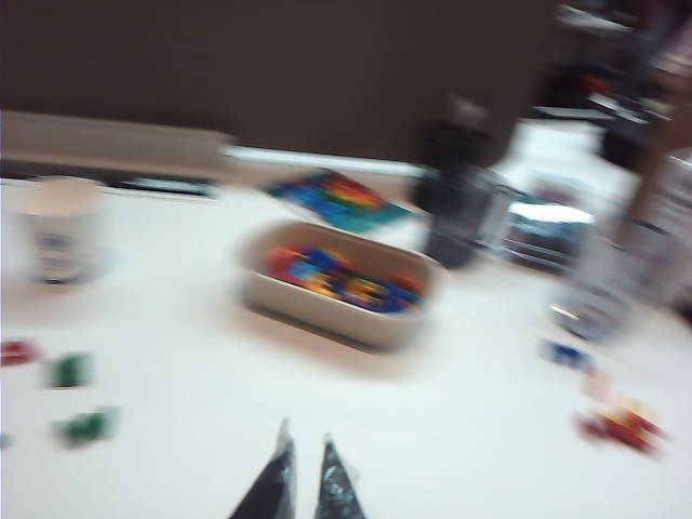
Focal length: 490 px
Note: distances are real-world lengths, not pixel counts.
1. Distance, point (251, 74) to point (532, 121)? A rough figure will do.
Close to 68 cm.
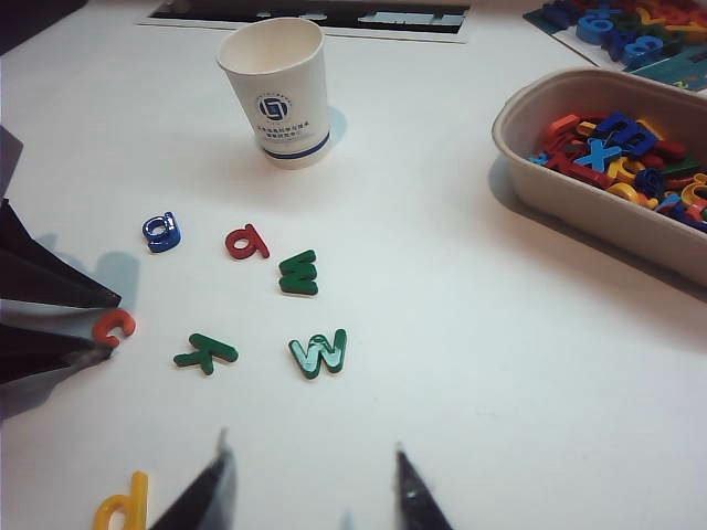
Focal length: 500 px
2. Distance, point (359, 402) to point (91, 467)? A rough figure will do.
Close to 14 cm.
